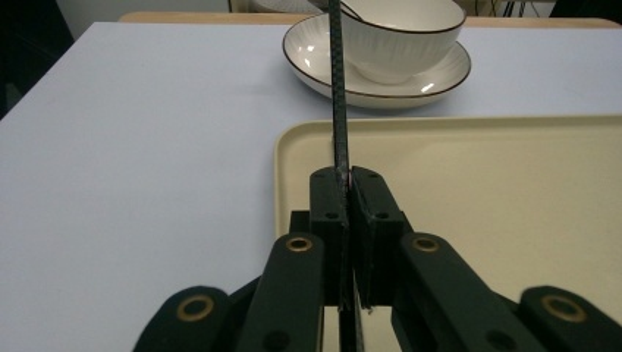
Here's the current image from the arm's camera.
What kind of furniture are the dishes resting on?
Table
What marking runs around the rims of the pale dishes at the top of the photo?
A thin dark line runs around their rims.
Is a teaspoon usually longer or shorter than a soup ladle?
A teaspoon is usually shorter than a soup ladle.
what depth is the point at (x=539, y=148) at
25.9cm
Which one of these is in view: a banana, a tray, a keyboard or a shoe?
Tray
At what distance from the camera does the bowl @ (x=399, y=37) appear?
24.0cm
